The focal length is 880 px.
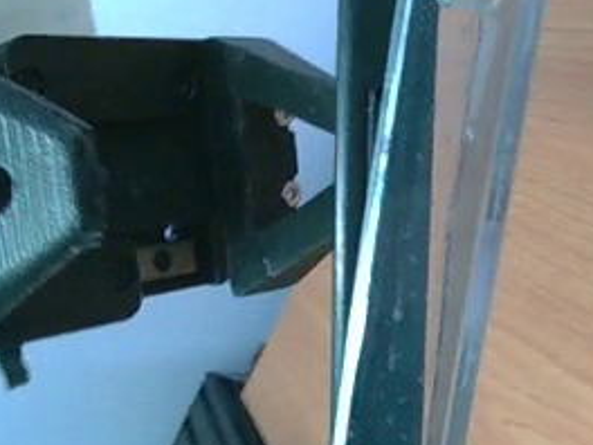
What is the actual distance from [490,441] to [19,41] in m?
0.269

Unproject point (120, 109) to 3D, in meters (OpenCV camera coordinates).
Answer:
(-0.041, -0.027, 0.213)

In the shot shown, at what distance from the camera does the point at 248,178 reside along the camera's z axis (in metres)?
0.218

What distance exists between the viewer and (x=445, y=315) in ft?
0.244

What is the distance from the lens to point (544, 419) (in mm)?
353

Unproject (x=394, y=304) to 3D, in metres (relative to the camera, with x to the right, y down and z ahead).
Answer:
(0.008, 0.007, 0.075)

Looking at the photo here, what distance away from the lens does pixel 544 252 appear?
392 mm

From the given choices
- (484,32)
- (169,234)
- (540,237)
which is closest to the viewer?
(484,32)

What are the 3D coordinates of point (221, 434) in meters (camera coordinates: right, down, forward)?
(-0.054, 0.155, 0.651)

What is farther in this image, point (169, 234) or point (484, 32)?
point (169, 234)

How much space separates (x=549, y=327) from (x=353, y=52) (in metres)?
0.318

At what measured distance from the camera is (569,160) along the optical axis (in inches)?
15.81

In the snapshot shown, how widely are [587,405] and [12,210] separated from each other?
26.2 centimetres

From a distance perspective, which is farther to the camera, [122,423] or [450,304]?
[122,423]

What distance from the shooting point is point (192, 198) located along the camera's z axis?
23.2cm

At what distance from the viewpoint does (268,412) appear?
0.595 metres

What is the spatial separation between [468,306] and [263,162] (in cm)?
15.0

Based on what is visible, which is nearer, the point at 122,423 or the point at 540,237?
the point at 540,237

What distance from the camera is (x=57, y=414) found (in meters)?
0.702

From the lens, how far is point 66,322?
0.669 feet

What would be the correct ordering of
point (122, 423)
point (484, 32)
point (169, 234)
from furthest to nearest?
point (122, 423)
point (169, 234)
point (484, 32)

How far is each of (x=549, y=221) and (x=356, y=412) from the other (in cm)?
34.1
